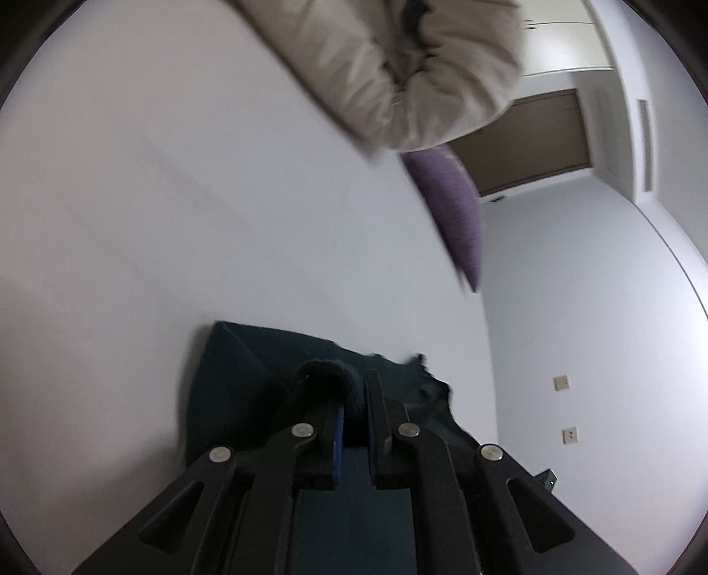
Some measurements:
**Which one is less deep in the scene, the surface at 435,302 or the soft dark green knitted garment at 230,376?**
the soft dark green knitted garment at 230,376

**How much distance separates the camera from the white bed at 176,220 in mm?**
That's 109 millimeters.

**which one closer to camera, the surface at 552,160 or the surface at 209,297?**
That would be the surface at 209,297.

